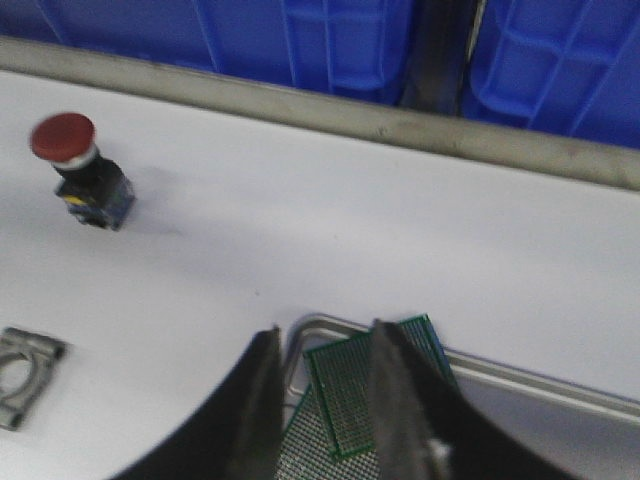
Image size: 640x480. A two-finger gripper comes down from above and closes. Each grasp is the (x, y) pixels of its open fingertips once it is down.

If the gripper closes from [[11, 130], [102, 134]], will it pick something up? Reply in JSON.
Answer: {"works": false, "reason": "slips"}

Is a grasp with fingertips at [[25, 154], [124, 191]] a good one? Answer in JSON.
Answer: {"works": true}

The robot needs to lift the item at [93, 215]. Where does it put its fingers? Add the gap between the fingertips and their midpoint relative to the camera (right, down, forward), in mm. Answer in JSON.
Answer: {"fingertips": [[35, 188], [124, 147]], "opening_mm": 60, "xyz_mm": [-153, -40, 322]}

